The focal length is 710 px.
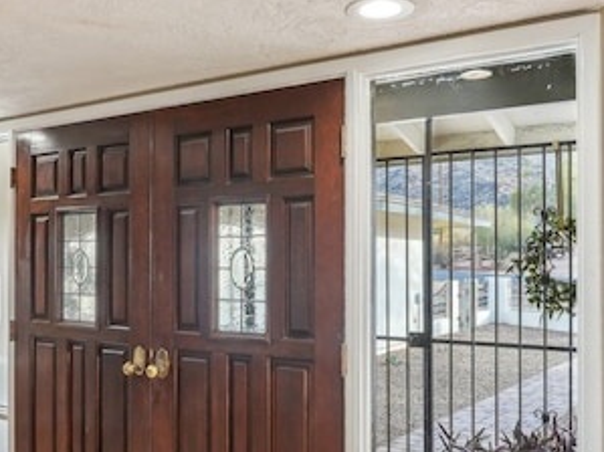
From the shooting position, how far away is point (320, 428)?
2507mm

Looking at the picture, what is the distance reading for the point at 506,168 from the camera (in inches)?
127

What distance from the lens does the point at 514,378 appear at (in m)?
3.47

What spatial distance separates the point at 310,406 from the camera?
8.32ft

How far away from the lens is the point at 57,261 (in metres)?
3.31

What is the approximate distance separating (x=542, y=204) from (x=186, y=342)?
1.61 m

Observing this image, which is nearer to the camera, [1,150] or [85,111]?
[85,111]

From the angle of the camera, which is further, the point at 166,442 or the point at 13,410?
the point at 13,410

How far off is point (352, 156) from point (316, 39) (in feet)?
1.37

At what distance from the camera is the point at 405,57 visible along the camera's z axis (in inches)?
95.0

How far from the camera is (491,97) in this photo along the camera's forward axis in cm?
270

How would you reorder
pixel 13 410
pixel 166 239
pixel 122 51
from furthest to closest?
pixel 13 410, pixel 166 239, pixel 122 51

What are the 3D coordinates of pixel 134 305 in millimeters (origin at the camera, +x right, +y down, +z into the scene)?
(-720, 343, 3001)

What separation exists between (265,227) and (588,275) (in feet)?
3.76

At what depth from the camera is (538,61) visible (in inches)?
93.2

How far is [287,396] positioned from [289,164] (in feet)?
2.80

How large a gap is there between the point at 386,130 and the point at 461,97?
304 millimetres

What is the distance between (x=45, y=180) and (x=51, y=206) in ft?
0.46

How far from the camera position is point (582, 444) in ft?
6.73

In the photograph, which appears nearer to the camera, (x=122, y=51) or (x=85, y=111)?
(x=122, y=51)

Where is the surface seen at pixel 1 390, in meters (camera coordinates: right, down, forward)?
(-1.66, 0.91, 3.82)

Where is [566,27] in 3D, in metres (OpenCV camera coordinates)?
(0.76, -0.57, 2.12)

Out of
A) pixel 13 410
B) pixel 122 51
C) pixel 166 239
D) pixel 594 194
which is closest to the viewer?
pixel 594 194
